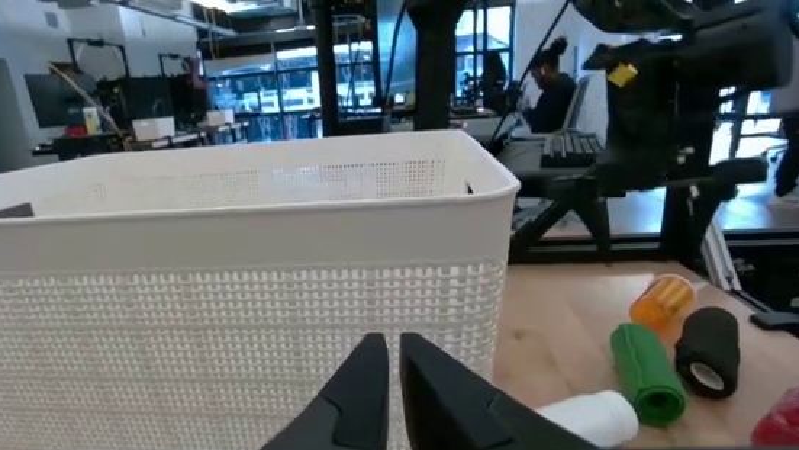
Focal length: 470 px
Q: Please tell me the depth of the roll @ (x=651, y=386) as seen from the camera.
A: around 13.4 inches
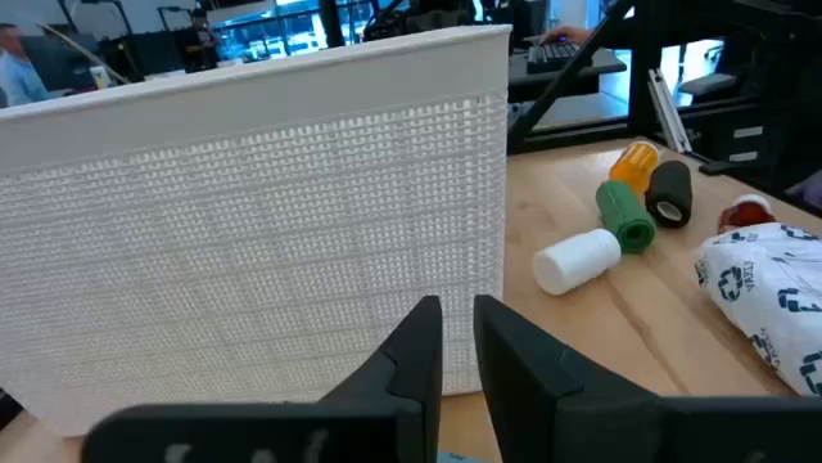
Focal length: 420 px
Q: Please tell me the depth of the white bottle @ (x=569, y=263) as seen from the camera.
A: around 13.5 inches
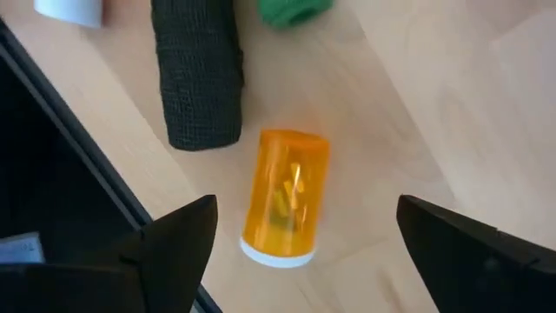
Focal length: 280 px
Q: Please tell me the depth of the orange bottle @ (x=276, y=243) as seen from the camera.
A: around 6.3 inches
